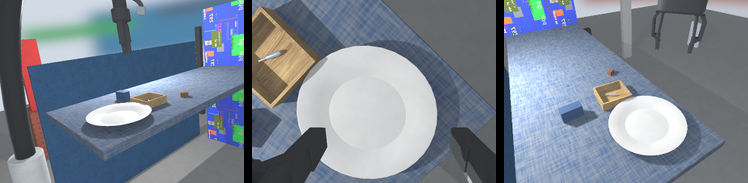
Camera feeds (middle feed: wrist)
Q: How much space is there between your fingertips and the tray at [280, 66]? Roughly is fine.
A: roughly 315 mm
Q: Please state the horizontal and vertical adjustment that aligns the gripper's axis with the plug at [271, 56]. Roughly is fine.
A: The move is 206 mm left and 28 mm up.
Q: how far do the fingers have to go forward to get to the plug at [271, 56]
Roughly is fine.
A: 238 mm forward.
